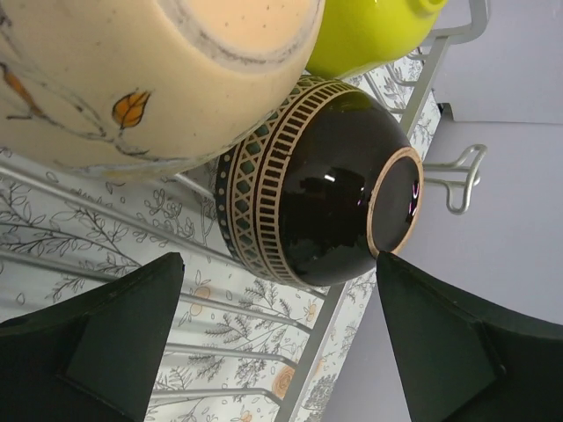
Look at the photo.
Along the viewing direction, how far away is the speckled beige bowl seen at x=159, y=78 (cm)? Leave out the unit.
6.6

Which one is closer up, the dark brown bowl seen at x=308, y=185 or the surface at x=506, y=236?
dark brown bowl seen at x=308, y=185

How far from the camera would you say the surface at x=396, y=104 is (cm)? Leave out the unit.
35.4

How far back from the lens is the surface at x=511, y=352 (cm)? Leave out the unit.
6.0

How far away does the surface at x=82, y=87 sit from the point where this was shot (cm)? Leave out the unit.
6.5

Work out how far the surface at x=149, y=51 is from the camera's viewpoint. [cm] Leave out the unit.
6.2

